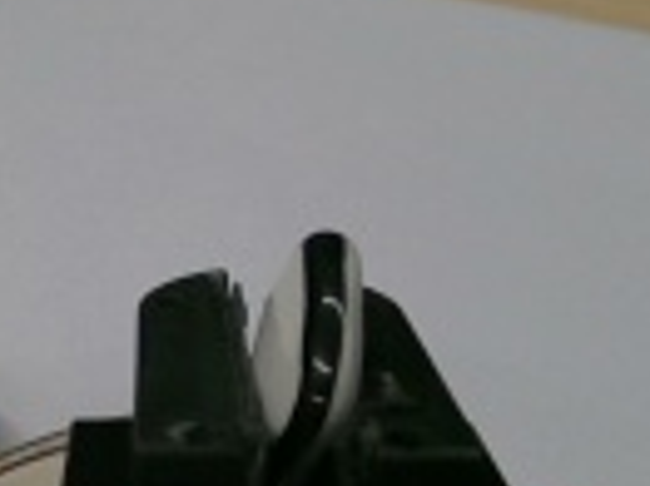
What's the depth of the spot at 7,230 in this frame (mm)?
~333 millimetres.
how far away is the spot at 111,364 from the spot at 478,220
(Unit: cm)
~11.7 centimetres.
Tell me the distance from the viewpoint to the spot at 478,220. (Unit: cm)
~33.1 centimetres.
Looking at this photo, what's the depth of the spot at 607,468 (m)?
~0.272 metres.
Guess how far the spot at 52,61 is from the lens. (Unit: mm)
~393 millimetres.
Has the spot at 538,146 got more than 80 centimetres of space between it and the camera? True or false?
False.
